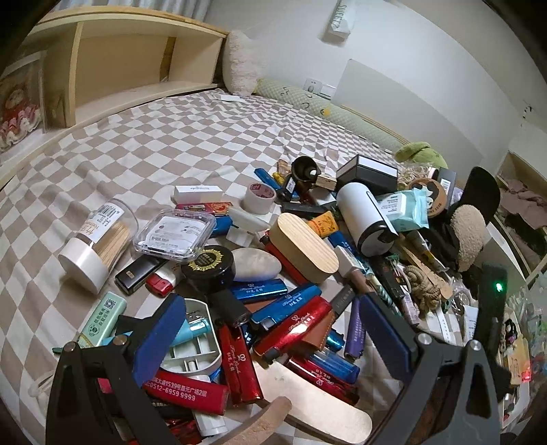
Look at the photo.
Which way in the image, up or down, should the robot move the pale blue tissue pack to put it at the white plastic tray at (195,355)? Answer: Down
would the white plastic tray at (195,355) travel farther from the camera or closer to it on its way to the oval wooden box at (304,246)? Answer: Farther
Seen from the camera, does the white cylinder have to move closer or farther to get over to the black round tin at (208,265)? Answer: Closer
